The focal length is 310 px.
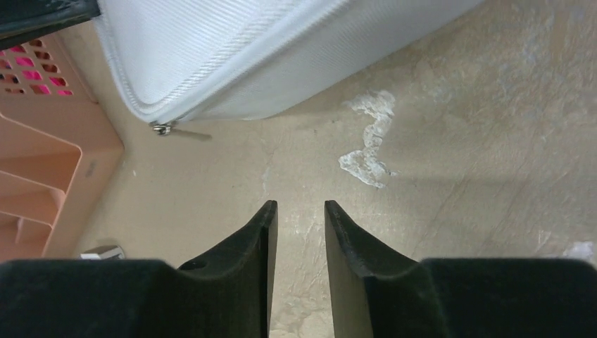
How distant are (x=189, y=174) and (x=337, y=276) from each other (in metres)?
0.232

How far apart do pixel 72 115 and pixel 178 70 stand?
0.882ft

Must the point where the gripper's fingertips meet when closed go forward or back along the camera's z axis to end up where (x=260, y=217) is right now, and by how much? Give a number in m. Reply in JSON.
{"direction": "back", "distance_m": 0.033}

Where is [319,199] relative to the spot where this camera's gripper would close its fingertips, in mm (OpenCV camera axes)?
(13, 3, 66)

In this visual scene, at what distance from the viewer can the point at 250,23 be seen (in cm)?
10.5

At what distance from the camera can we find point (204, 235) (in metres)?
0.292

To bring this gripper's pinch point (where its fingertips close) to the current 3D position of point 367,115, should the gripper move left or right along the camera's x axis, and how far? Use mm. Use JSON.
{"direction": "right", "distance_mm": 40}

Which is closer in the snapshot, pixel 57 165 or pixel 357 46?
pixel 357 46

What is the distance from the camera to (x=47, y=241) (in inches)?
15.93

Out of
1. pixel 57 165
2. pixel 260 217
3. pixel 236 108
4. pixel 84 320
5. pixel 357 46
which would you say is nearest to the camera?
pixel 84 320

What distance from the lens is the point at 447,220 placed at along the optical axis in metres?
0.172

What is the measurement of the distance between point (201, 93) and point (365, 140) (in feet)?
0.334

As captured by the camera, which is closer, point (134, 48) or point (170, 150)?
point (134, 48)

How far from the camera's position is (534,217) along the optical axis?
0.150 m

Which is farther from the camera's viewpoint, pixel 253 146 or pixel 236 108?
pixel 253 146

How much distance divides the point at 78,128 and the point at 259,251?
1.066ft

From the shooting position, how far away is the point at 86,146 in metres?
0.309

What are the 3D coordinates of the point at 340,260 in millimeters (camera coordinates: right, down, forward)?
(10, 24, 85)

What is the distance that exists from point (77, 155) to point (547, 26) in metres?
0.463

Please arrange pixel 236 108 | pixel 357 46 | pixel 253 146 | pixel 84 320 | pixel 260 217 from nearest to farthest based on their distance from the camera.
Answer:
pixel 84 320
pixel 260 217
pixel 357 46
pixel 236 108
pixel 253 146

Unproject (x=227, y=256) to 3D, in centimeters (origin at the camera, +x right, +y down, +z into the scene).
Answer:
(-2.0, 2.1, 7.9)

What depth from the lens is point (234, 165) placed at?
25.3 cm

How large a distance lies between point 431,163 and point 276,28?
11.5 cm

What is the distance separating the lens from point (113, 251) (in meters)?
0.381

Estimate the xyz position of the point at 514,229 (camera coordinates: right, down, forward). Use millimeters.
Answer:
(108, 28, 156)

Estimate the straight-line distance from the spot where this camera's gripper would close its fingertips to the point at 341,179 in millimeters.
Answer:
61

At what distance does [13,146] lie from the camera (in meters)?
0.320
